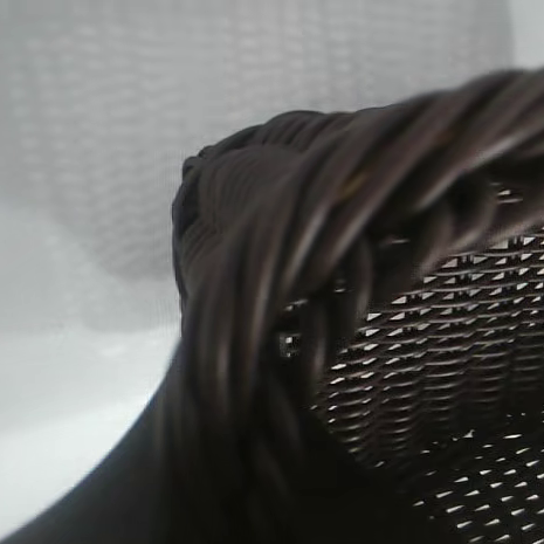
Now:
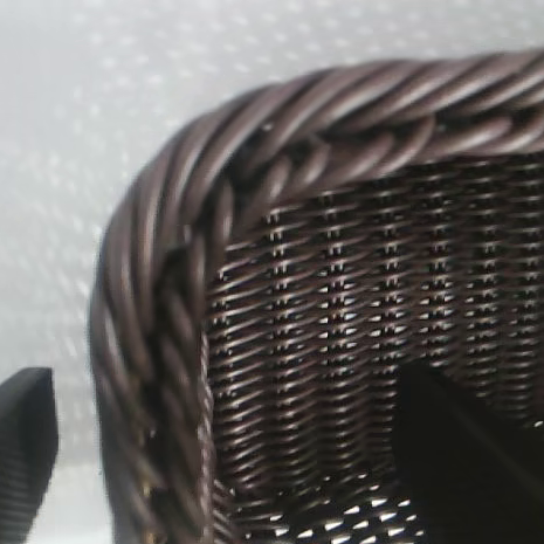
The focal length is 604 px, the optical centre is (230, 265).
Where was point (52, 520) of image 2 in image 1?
out of view
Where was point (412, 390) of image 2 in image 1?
on the gripper
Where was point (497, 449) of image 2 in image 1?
on the gripper
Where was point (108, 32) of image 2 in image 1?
out of view
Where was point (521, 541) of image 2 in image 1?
on the gripper
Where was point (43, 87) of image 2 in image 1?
out of view
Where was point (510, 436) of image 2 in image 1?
on the gripper
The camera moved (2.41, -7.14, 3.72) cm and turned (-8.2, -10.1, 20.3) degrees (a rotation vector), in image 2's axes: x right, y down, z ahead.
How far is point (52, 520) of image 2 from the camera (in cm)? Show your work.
Match in image 1: out of view, so can't triangulate
Depth by eye ≈ 22.7 cm
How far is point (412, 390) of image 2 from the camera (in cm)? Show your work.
Match in image 1: it moves with the camera, so can't triangulate
Depth by eye ≈ 11.3 cm
